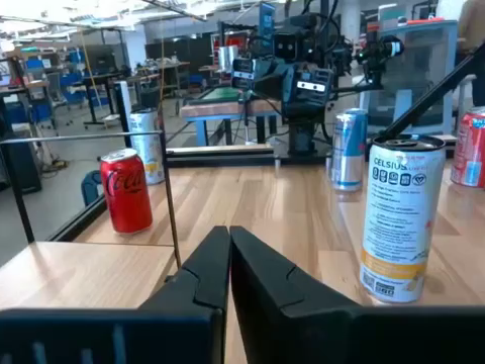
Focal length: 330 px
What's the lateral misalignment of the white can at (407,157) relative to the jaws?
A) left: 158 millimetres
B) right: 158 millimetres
B
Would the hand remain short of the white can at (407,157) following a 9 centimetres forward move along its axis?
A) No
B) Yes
B
